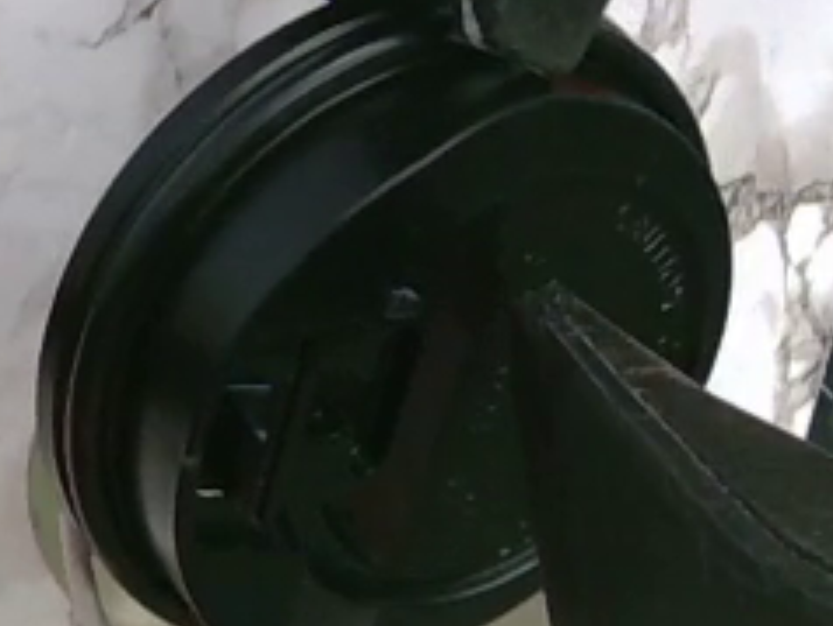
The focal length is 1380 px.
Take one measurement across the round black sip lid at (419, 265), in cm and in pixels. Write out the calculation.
Actual size ≈ 7.5 cm
Endpoints: (152, 607), (564, 80)
Apparent size = √((564 − 152)² + (607 − 80)²) = 669 px
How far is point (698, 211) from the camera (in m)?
0.165
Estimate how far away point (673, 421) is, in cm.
10.4
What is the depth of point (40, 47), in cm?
29.1
